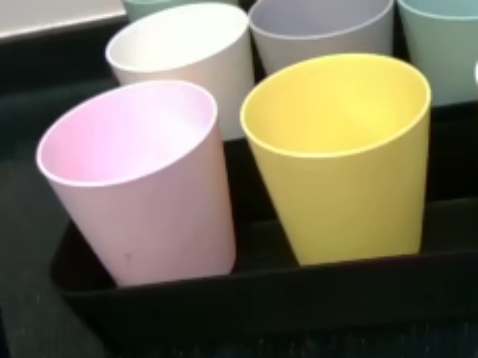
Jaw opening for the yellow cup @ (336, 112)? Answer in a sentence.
Width-wise, the yellow cup @ (336, 112) comes in at 65 mm.

